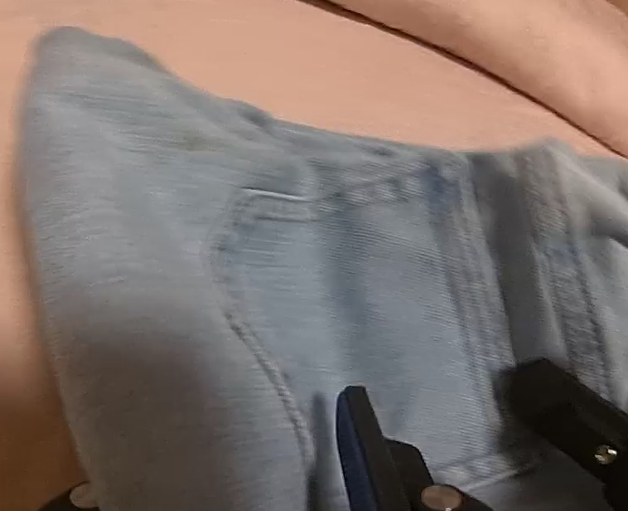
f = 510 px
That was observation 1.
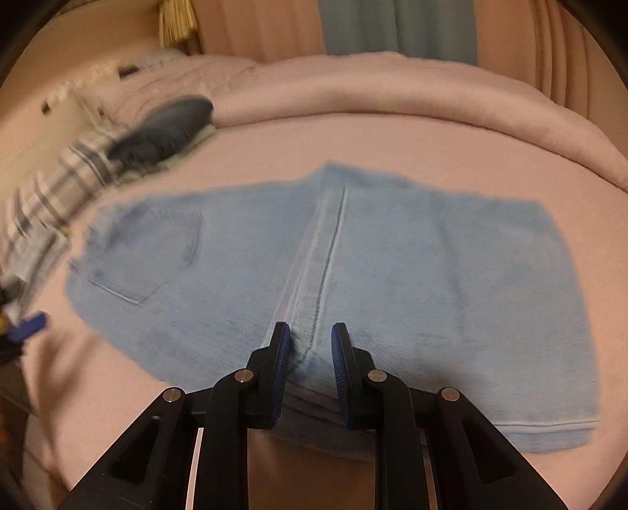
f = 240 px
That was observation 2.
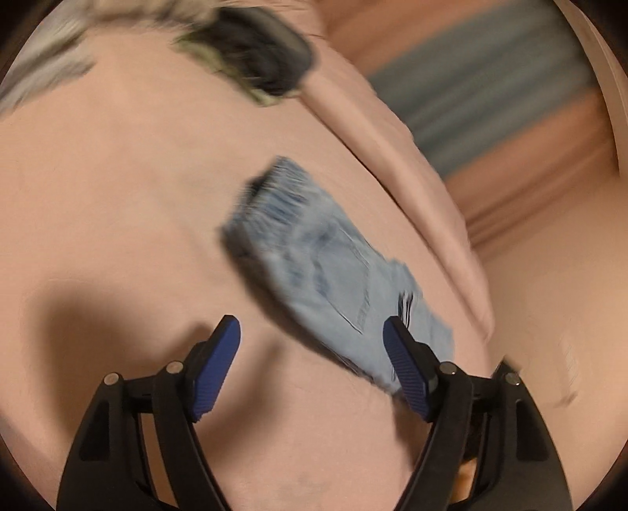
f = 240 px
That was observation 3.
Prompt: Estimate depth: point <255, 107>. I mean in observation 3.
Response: About 12 inches.

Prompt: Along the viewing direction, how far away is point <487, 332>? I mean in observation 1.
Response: Around 6 inches.

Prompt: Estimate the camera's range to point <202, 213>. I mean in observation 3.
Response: Close to 6 inches.

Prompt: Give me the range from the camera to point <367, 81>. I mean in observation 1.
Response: 12 inches from the camera.

